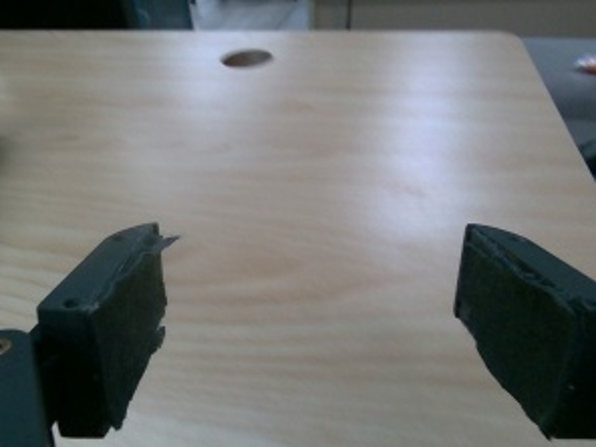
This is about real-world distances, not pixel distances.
Input: Between point column 244, row 21 and point column 290, row 156, what's the distance? No need to be exact.
Output: about 286 cm
Input: Of point column 437, row 145 and point column 184, row 299, which lies nearer to the camera?
Output: point column 184, row 299
Input: how far is point column 184, row 299 from point column 528, row 164 in real life
No need to be exact.
Output: about 21 cm
Input: Distance between point column 437, row 145 and point column 266, row 158 please
No need to be exact.
Output: about 11 cm
Input: Which one's nearer, point column 266, row 341 or point column 266, row 158?
Output: point column 266, row 341
